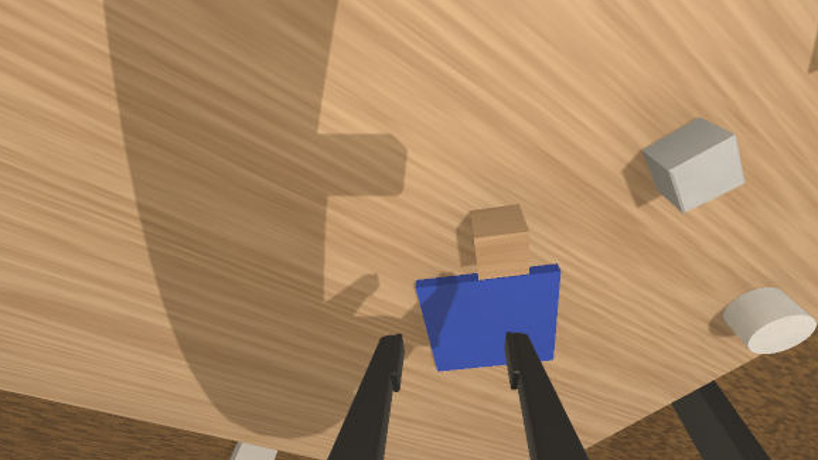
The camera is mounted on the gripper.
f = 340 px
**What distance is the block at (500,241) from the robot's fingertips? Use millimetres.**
I estimate 62 millimetres.

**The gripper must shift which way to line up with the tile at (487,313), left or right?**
Hmm, right.

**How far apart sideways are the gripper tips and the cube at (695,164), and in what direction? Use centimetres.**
Looks like 10.8 centimetres to the right.

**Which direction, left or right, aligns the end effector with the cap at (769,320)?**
My answer: right.

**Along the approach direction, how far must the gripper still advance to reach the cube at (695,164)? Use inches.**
Something like 2.2 inches.

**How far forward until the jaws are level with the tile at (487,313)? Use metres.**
About 0.078 metres along the axis.

